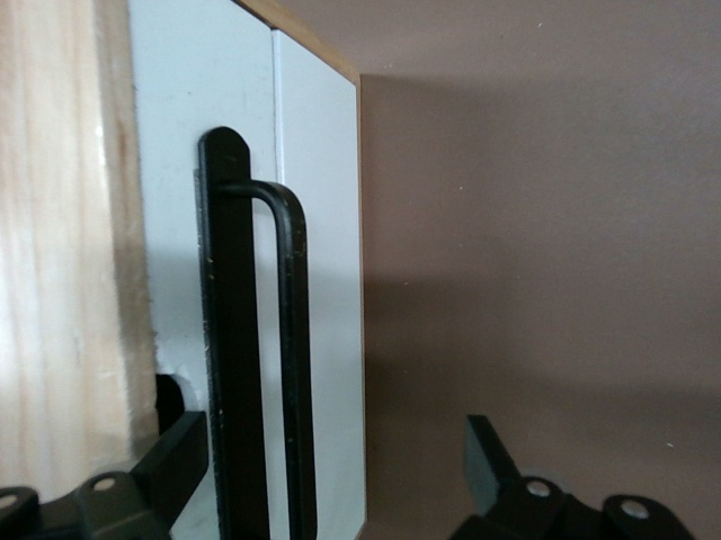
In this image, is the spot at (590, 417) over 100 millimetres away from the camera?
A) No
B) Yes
B
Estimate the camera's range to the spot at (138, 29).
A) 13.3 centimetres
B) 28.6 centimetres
A
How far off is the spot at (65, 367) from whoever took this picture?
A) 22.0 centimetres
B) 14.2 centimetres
B
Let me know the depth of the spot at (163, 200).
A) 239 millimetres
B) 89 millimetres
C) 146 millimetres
C
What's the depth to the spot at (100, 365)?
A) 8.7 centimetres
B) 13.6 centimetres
B
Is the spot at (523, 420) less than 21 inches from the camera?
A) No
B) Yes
B
